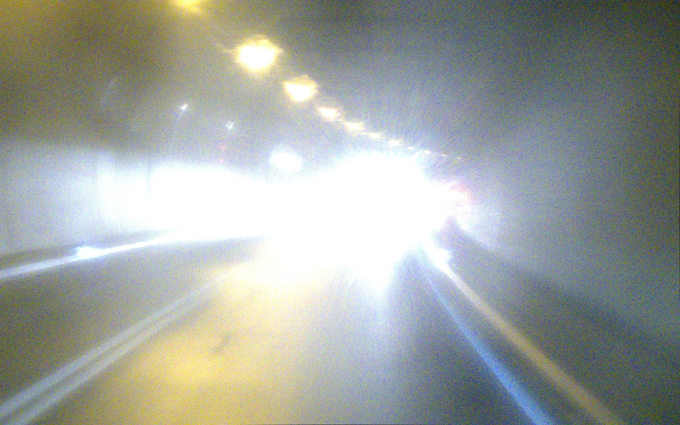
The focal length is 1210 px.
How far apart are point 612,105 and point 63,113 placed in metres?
17.3

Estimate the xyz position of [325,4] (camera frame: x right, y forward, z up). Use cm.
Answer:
(-23, 2318, 387)

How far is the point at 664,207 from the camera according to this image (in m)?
12.0

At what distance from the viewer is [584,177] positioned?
651 inches

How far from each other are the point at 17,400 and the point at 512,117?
699 inches

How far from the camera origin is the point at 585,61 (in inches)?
622

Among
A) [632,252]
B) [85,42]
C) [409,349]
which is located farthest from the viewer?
[85,42]

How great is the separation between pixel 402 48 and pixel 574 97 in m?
13.8

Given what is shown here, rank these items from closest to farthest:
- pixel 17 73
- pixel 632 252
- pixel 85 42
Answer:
pixel 632 252 < pixel 17 73 < pixel 85 42

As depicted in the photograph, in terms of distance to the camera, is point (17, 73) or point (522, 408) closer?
point (522, 408)

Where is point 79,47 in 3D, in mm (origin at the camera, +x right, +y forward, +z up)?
(-5920, 27779, 3642)

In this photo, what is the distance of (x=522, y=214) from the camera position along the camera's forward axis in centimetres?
2322

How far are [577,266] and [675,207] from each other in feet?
15.1

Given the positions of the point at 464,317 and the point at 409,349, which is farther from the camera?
the point at 464,317

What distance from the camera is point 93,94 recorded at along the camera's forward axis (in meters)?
30.9

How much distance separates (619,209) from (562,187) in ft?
14.7

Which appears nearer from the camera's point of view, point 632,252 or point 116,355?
point 116,355

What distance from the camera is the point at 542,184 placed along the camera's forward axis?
20.7 meters

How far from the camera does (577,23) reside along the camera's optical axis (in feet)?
51.2

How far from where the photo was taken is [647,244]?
12.3 metres

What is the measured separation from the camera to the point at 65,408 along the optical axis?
28.2 feet

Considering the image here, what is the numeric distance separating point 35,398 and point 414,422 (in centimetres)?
280

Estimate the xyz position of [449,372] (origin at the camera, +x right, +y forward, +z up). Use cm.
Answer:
(94, 1025, -138)
